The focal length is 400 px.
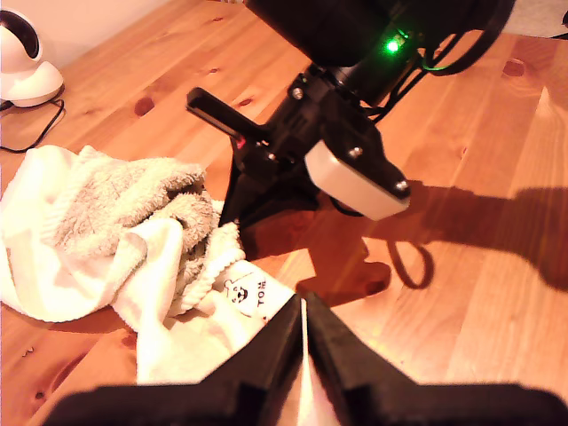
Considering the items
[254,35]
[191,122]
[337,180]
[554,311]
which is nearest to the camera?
[337,180]

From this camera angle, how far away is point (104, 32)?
0.676 metres

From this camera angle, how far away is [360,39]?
0.783 ft

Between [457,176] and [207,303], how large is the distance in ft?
0.818

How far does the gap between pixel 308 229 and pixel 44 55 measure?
18.41 inches

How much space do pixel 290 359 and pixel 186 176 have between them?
0.797 ft

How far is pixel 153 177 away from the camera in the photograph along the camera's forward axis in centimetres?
30.4

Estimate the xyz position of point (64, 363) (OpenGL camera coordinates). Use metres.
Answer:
(-0.170, -0.106, -0.300)

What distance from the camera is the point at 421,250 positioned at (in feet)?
1.064

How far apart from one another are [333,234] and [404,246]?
0.060m

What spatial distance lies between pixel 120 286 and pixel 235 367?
0.229 meters

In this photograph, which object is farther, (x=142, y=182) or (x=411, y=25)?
(x=142, y=182)

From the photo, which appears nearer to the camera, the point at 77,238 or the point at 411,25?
the point at 411,25

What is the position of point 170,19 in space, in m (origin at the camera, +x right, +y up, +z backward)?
(-0.211, 0.345, -0.693)

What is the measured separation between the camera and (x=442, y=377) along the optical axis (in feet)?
0.850

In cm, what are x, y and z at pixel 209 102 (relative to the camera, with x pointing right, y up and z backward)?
(-5.6, 7.9, -26.8)

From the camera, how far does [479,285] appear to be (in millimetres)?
298

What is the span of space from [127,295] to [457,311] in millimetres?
234

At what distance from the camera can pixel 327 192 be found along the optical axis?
0.230 metres

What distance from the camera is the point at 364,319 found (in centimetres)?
29.1

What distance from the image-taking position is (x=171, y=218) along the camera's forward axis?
11.35 inches

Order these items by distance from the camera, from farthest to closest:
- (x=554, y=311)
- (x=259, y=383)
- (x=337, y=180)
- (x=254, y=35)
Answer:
(x=254, y=35), (x=554, y=311), (x=337, y=180), (x=259, y=383)
